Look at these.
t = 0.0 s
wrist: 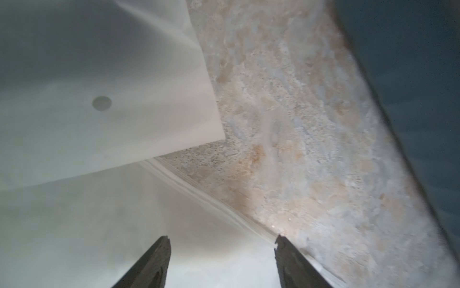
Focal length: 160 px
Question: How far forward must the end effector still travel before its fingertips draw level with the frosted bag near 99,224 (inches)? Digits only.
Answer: 0.4

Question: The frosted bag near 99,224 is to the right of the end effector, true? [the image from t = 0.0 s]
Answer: no

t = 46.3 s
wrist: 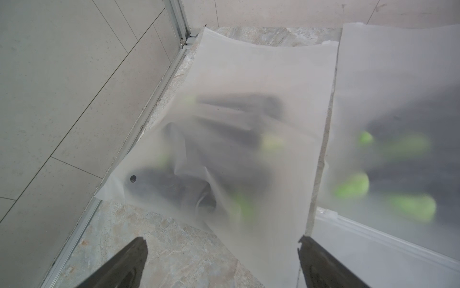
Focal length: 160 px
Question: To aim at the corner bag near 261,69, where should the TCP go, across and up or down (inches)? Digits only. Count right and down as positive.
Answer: +2.5, -3.1

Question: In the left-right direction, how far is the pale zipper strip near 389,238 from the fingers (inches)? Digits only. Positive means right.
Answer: +6.2

